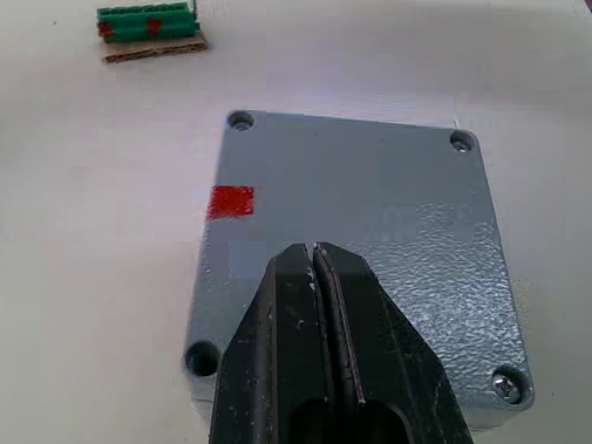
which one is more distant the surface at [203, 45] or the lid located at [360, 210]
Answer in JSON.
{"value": "surface at [203, 45]"}
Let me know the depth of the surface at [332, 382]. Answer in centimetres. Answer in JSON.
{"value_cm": 6.2}
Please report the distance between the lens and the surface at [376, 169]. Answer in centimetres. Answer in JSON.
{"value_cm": 12.5}
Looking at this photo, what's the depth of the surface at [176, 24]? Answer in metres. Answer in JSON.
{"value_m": 0.222}
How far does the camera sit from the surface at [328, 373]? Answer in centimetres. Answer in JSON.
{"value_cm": 6.2}
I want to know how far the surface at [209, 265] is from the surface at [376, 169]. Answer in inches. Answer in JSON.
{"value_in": 2.0}
